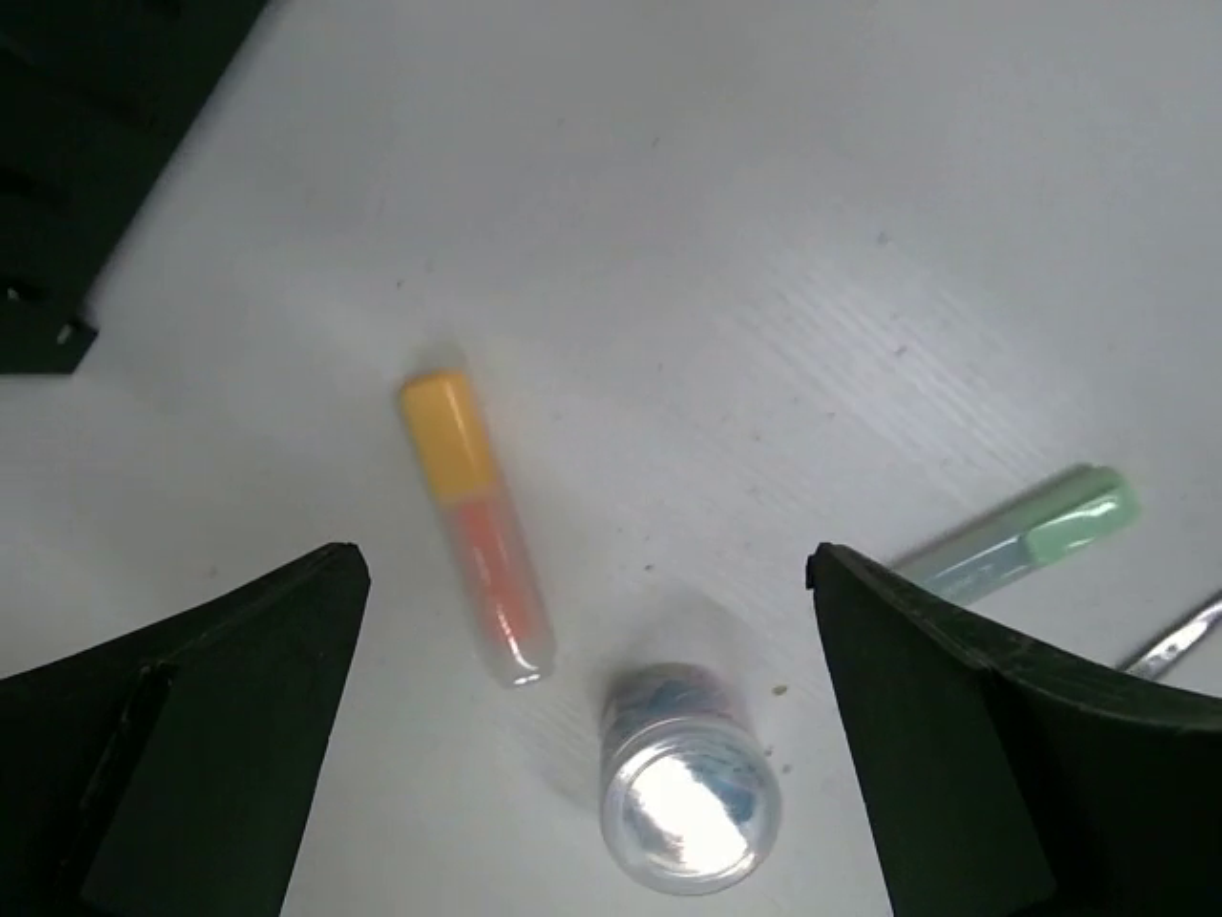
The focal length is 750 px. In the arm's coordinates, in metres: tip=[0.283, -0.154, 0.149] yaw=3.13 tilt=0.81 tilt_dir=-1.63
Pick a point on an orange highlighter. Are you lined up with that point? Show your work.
Orange highlighter: pixel (440, 409)
Where the gripper would land if it went straight down: (585, 483)
Error right in the image ≈ -0.049 m
Error up in the image ≈ 0.027 m
Image right, in the arm's axes = (cos(yaw), sin(yaw)) = (cos(3.13), sin(3.13)) = (-1.000, 0.012)
Image up, in the arm's axes = (-sin(yaw), cos(yaw)) = (-0.012, -1.000)
Move = error right * image right + error up * image up = -0.049 * (-1.000, 0.012) + 0.027 * (-0.012, -1.000) = (0.049, -0.028) m
New position = tip + move = (0.283, -0.154) + (0.049, -0.028) = (0.332, -0.182) m
Distance to move = sqrt(0.049^2 + (-0.028)^2) = 0.056 m
Lined up (within 0.02 m)? 0.056 >= 0.02, so no
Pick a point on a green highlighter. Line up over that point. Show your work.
Green highlighter: pixel (1089, 505)
Where the gripper would land if it went straight down: (585, 483)
Error right in the image ≈ 0.181 m
Error up in the image ≈ -0.008 m
Image right, in the arm's axes = (cos(yaw), sin(yaw)) = (cos(3.13), sin(3.13)) = (-1.000, 0.012)
Image up, in the arm's axes = (-sin(yaw), cos(yaw)) = (-0.012, -1.000)
Move = error right * image right + error up * image up = 0.181 * (-1.000, 0.012) + (-0.008) * (-0.012, -1.000) = (-0.181, 0.010) m
New position = tip + move = (0.283, -0.154) + (-0.181, 0.010) = (0.102, -0.144) m
Distance to move = sqrt((-0.181)^2 + 0.010^2) = 0.181 m
Already lined up (within 0.02 m)? 0.181 >= 0.02, so no
